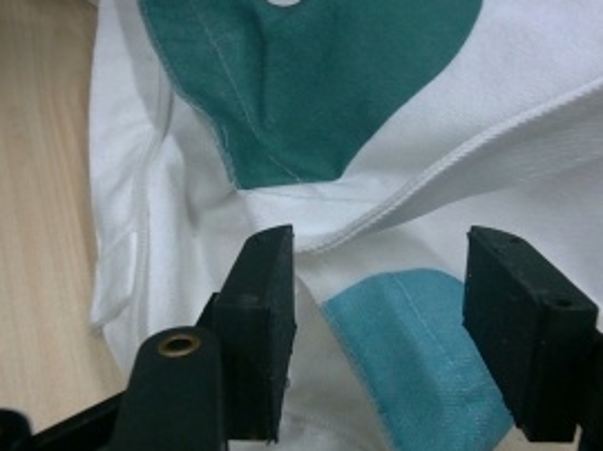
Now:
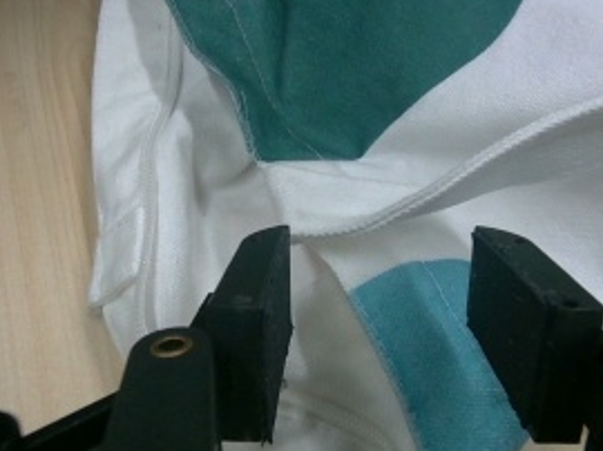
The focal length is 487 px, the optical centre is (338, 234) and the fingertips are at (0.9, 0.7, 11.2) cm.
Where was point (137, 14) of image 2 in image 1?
[131, 47]
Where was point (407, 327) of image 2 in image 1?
[377, 334]
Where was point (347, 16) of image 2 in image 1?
[317, 47]
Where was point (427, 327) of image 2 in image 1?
[397, 333]
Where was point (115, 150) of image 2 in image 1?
[111, 178]
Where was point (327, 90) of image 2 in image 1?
[304, 117]
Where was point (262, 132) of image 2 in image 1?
[243, 162]
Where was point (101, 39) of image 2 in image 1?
[96, 74]
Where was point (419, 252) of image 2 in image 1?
[389, 264]
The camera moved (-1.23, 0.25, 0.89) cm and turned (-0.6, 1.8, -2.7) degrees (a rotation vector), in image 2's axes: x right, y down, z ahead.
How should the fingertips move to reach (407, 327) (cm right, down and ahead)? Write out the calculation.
In image 1: (377, 334)
Lens distortion: small
Corrected for the turn = (377, 334) rotated by (0.6, -1.8, 2.7) degrees = (357, 330)
Parallax in x = 357 - 407 = -50 px
Pixels from centre = 357 - 338 = 19 px
Depth = (focal length · move right - pixels from centre · move ahead) / parallax = (487 · (-1.23) - 19 · 0.89) / (-50) = (-599.01 - 16.91) / (-50) = -615.92 / (-50) = 12.3 cm
Right of the camera = (x - centre x) · depth / focal length = (407 - 338) · 12.3 / 487 = 1.7 cm
Down from the camera = (y - centre y) · depth / focal length = (327 - 234) · 12.3 / 487 = 2.3 cm
Offset = (right, down, depth) - fingertips = (1.7, 2.3, 12.3) - (0.9, 0.7, 11.2) = (0.8, 1.6, 1.1) cm
Between the fingers? no
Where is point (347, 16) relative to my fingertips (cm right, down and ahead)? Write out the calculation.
In image 1: (317, 47)
Lens distortion: small
Corrected for the turn = (317, 47) rotated by (0.6, -1.8, 2.7) degrees = (311, 40)
Parallax in x = 311 - 347 = -36 px
Pixels from centre = 311 - 338 = -27 px
Depth = (focal length · move right - pixels from centre · move ahead) / parallax = (487 · (-1.23) - (-27) · 0.89) / (-36) = (-599.01 - (-24.03)) / (-36) = -574.98 / (-36) = 16.0 cm
Right of the camera = (x - centre x) · depth / focal length = (347 - 338) · 16.0 / 487 = 0.3 cm
Down from the camera = (y - centre y) · depth / focal length = (16 - 234) · 16.0 / 487 = -7.2 cm
Offset = (right, down, depth) - fingertips = (0.3, -7.2, 16.0) - (0.9, 0.7, 11.2) = (-0.6, -7.9, 4.8) cm
Between the fingers? no
